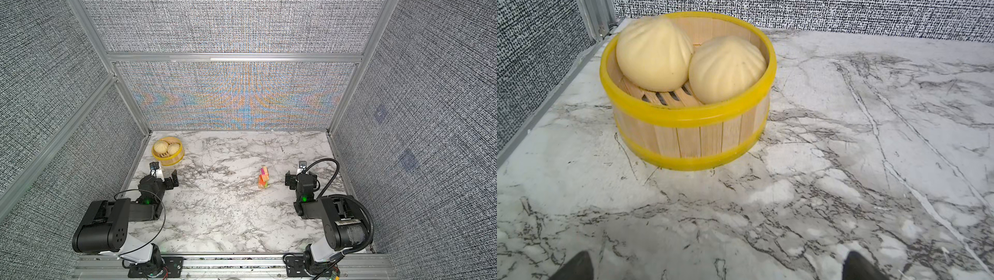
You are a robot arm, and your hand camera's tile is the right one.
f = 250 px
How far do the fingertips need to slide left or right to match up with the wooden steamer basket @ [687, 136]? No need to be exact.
20 mm left
